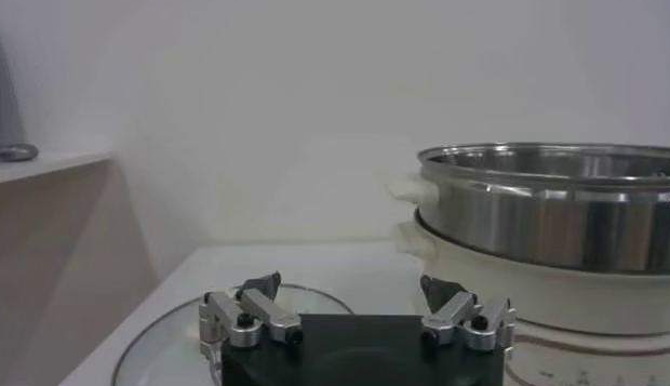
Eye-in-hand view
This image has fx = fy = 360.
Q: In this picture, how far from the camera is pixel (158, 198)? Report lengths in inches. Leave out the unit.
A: 29.8
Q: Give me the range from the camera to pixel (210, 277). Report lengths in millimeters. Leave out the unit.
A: 635
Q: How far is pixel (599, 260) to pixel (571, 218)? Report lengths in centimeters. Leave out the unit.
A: 3.4
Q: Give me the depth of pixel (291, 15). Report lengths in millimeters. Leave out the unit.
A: 672
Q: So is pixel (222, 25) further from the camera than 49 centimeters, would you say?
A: Yes
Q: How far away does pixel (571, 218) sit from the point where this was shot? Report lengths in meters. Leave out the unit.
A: 0.255
